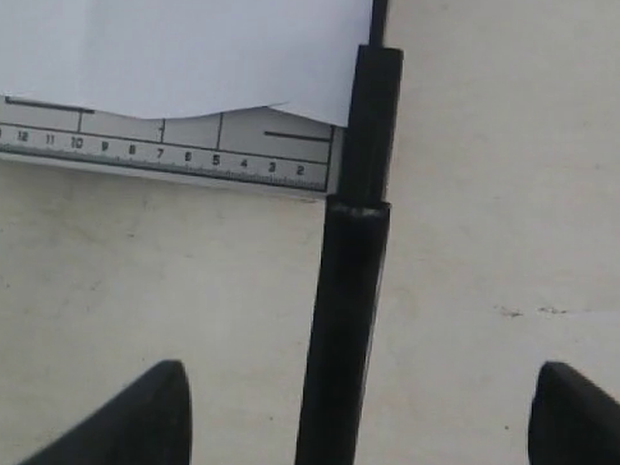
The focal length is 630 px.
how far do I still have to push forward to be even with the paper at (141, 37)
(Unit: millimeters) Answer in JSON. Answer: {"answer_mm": 132}
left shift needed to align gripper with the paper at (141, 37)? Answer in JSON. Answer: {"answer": true}
